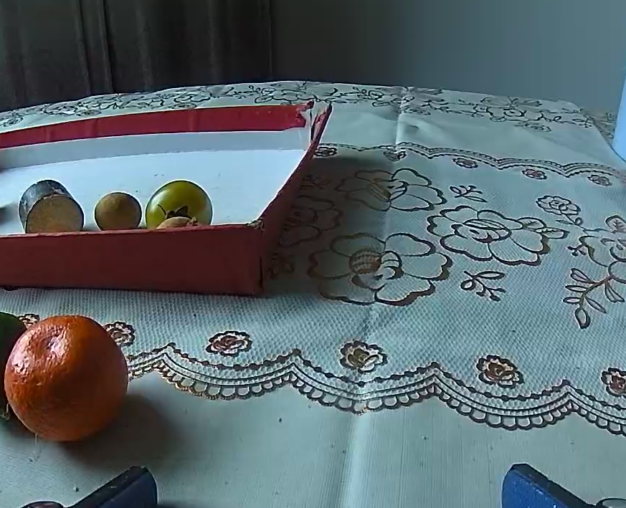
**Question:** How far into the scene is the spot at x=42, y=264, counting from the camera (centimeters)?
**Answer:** Close to 23.8 centimeters.

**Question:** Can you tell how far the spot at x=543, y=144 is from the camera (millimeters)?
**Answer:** Roughly 431 millimeters.

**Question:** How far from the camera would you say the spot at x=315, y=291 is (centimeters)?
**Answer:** I'd say 23.8 centimeters.

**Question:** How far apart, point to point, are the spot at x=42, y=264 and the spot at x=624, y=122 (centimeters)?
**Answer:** Approximately 47.0 centimeters.

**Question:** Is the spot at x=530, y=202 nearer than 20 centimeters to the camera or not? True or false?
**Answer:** false

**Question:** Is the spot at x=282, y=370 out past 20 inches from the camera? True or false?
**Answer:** false

